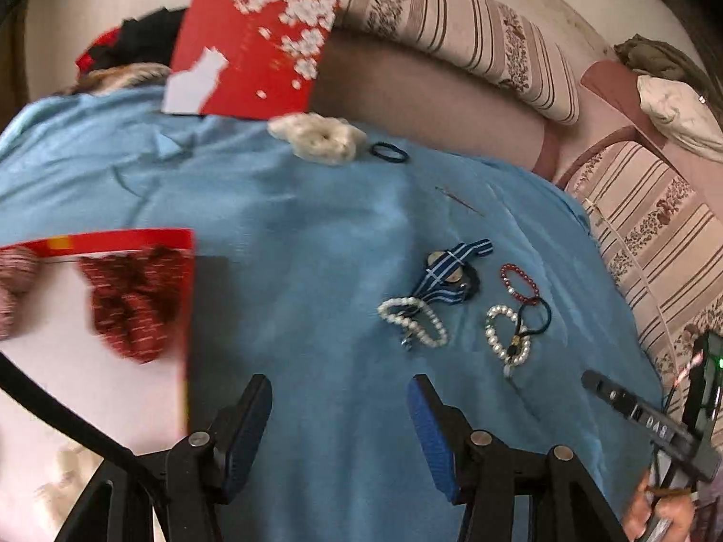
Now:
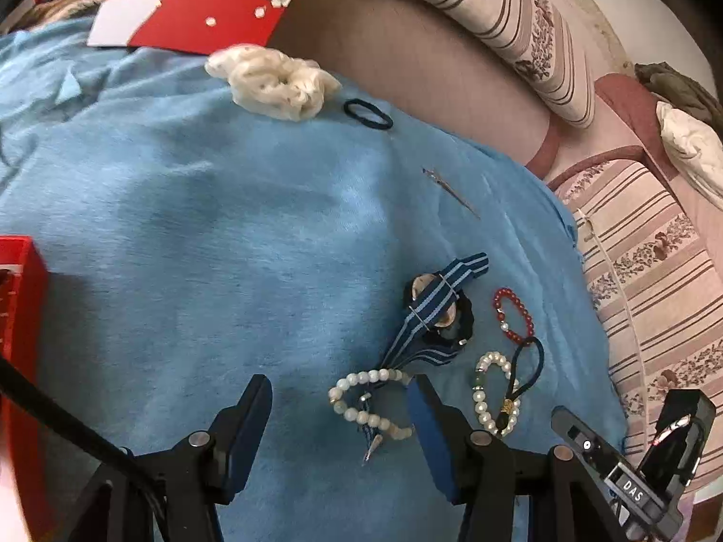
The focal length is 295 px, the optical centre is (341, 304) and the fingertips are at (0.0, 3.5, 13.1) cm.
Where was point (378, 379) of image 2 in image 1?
[407, 303]
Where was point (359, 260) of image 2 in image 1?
[391, 244]
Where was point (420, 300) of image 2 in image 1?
[434, 265]
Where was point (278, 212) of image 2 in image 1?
[338, 220]
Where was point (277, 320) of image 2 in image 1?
[344, 277]
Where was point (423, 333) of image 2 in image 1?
[438, 285]
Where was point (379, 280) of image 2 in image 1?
[406, 255]
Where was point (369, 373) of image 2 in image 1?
[402, 299]
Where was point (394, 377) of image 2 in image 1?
[418, 304]
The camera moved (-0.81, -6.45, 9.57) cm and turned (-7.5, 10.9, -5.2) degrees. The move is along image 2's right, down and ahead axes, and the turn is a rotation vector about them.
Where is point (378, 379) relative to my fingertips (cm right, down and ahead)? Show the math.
Same point in image 1: (407, 303)
Lens distortion: small
With the camera's turn undone = (407, 303) rotated by (7.5, -10.9, 5.2) degrees = (352, 268)
Shift in y = 268 - 379 = -111 px
Pixels from centre = 268 - 304 = -36 px
Depth = (focal length * move down - pixels from centre * move ahead) / shift = (295 * (-6.45) - (-36) * 9.57) / (-111) = (-1902.75 - (-344.52)) / (-111) = -1558.23 / (-111) = 14.0 cm
Right of the camera = (x - centre x) * depth / focal length = (378 - 341) * 14.0 / 295 = 1.8 cm
Down from the camera = (y - centre y) * depth / focal length = (379 - 304) * 14.0 / 295 = 3.6 cm
From the fingertips = (right, down, depth) - fingertips = (1.8, 3.6, 14.0) - (0.0, 3.5, 13.1) = (1.8, 0.1, 0.9) cm
Between the fingers? maybe
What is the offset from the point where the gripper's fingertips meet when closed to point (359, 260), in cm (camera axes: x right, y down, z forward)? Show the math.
Same point in image 1: (391, 244)
Lens distortion: small
With the camera's turn undone = (391, 244) rotated by (7.5, -10.9, 5.2) degrees = (342, 206)
Shift in y = 206 - 260 = -54 px
Pixels from centre = 206 - 304 = -98 px
Depth = (focal length * move down - pixels from centre * move ahead) / shift = (295 * (-6.45) - (-98) * 9.57) / (-54) = (-1902.75 - (-937.86)) / (-54) = -964.89 / (-54) = 17.9 cm
Right of the camera = (x - centre x) * depth / focal length = (359 - 341) * 17.9 / 295 = 1.1 cm
Down from the camera = (y - centre y) * depth / focal length = (260 - 304) * 17.9 / 295 = -2.7 cm
From the fingertips = (right, down, depth) - fingertips = (1.1, -2.7, 17.9) - (0.0, 3.5, 13.1) = (1.1, -6.2, 4.8) cm
Between the fingers? no
